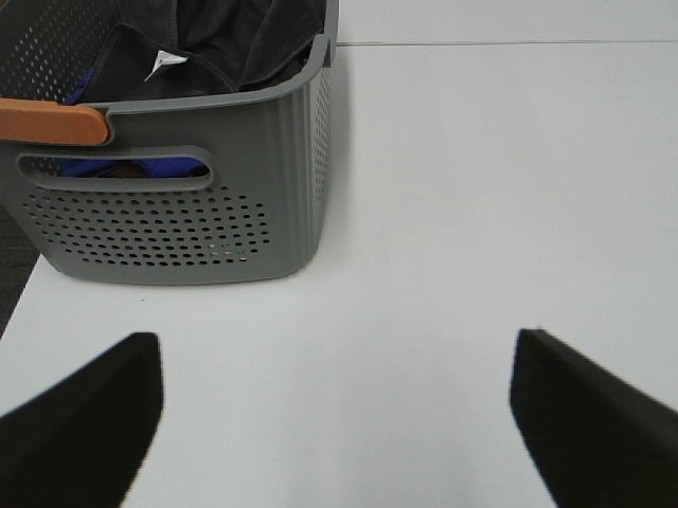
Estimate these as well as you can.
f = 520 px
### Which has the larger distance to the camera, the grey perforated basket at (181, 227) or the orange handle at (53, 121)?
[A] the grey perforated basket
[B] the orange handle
[A] the grey perforated basket

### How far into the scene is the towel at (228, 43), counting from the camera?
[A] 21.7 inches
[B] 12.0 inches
[A] 21.7 inches

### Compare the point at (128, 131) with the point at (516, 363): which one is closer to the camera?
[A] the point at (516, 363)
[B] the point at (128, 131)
[A] the point at (516, 363)

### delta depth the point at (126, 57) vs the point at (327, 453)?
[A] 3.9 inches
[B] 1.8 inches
[A] 3.9 inches

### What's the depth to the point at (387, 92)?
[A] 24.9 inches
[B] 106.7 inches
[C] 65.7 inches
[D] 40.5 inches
[A] 24.9 inches

